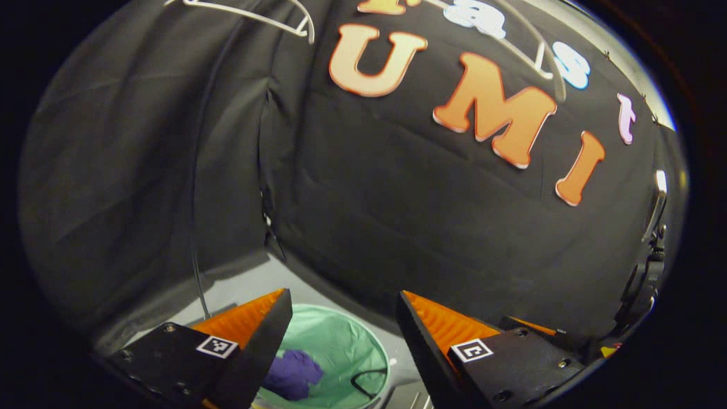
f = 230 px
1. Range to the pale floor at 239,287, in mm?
695 mm
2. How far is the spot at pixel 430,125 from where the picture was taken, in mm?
553 mm
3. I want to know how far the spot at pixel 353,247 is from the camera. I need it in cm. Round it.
79 cm
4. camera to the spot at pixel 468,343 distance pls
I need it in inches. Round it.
3 in
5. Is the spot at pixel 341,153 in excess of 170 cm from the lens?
no
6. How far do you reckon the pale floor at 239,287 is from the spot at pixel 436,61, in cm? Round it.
107 cm
